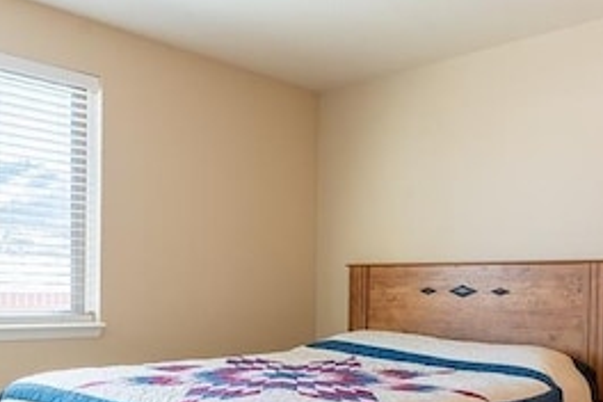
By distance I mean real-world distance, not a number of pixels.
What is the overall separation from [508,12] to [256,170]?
5.61ft

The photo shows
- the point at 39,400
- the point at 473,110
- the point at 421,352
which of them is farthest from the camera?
the point at 473,110

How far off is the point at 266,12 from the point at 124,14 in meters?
0.68

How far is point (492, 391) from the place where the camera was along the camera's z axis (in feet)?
8.07

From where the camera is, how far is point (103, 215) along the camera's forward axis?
11.6 feet

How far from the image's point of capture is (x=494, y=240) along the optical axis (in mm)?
3600

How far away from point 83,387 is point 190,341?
1.46 meters

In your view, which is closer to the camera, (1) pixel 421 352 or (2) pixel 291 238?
(1) pixel 421 352

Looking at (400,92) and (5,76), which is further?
(400,92)

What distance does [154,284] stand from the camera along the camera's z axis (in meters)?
3.72

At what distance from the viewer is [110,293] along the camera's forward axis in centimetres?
354

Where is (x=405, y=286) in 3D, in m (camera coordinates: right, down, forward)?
(0.60, 0.50, 3.89)

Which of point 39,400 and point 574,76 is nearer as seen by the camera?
point 39,400

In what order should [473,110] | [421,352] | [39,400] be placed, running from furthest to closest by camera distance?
[473,110]
[421,352]
[39,400]

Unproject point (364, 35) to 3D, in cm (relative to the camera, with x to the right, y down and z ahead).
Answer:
(33, -82, 368)

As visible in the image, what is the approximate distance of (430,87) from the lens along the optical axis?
4056mm

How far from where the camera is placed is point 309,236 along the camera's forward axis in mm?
4578

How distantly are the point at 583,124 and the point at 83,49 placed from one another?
2.45 metres

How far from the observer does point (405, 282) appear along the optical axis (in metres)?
3.89

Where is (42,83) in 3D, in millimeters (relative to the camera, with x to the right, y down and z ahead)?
(-1212, -529, 3478)

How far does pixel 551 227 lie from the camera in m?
3.38

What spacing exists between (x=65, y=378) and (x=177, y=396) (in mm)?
623

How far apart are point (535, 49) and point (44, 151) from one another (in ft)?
8.09
